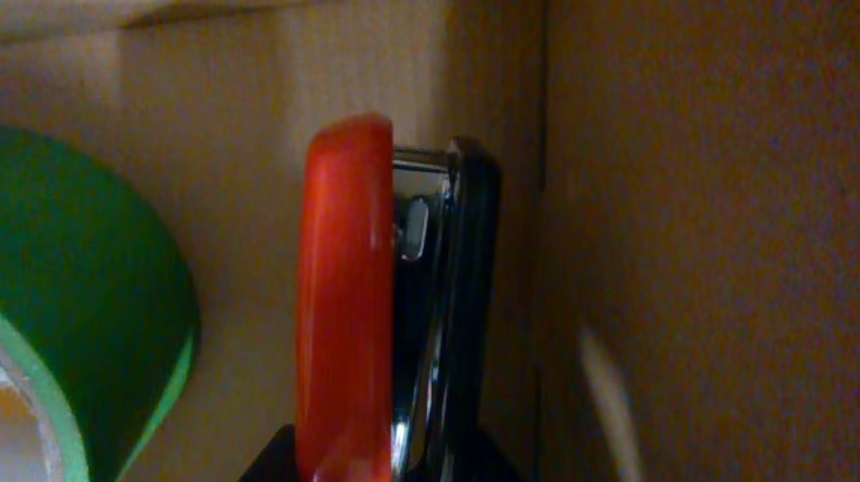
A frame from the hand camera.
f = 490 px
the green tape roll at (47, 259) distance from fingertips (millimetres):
68
